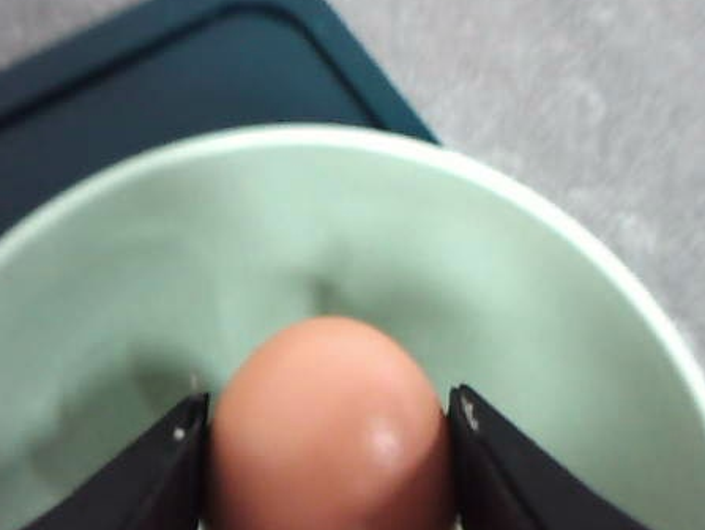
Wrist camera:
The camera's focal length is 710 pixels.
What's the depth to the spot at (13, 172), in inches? 6.9 in
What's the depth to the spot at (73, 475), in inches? 5.6 in
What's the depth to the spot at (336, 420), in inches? 4.3 in
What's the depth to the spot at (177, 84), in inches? 7.4 in
